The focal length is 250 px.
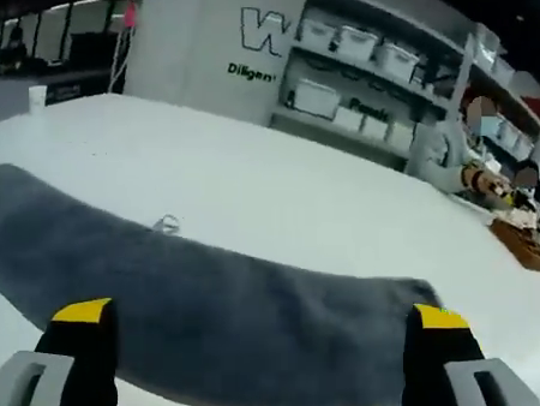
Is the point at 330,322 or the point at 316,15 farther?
the point at 316,15

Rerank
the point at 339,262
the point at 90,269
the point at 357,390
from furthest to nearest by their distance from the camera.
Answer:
the point at 339,262 → the point at 90,269 → the point at 357,390

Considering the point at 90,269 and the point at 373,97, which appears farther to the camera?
the point at 373,97

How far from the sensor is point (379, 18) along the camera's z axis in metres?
1.644

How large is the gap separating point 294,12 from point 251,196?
2.433 metres

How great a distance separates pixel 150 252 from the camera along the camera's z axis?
0.780ft

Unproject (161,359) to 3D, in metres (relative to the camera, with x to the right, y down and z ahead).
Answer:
(-0.077, 0.116, 0.149)

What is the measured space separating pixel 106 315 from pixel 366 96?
106.34 inches

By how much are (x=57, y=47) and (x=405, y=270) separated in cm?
454.8

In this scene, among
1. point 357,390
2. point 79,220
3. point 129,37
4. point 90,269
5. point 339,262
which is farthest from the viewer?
point 129,37

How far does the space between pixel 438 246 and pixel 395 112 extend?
7.772ft

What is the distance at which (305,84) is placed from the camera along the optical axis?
197.8 centimetres

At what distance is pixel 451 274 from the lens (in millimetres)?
363

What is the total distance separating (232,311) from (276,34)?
2569 millimetres

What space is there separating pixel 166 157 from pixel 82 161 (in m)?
0.167

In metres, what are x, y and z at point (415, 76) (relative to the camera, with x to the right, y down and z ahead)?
(1.552, -1.284, 2.103)

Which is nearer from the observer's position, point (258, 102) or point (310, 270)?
point (310, 270)

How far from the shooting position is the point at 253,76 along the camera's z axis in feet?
7.558

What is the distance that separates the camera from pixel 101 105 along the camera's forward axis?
68.6 cm

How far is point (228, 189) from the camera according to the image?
0.422 m

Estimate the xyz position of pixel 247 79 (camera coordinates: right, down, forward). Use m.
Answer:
(-0.207, -1.222, 2.321)

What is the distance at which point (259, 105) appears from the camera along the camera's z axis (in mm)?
2430

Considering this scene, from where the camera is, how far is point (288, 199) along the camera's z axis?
17.60 inches
